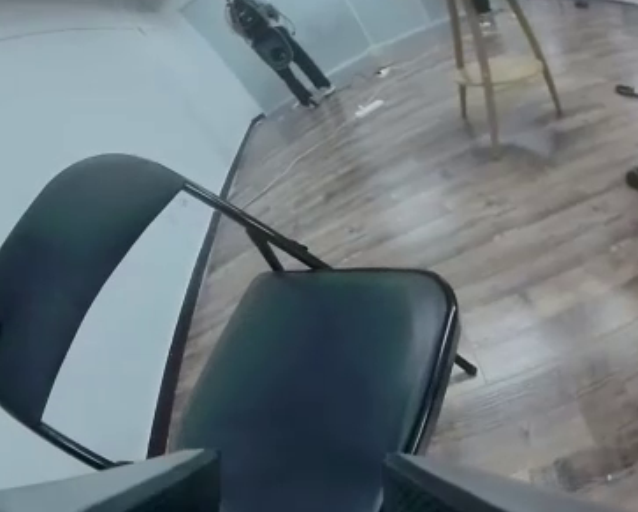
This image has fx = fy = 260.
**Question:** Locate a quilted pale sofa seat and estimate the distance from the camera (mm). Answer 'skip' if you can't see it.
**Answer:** skip

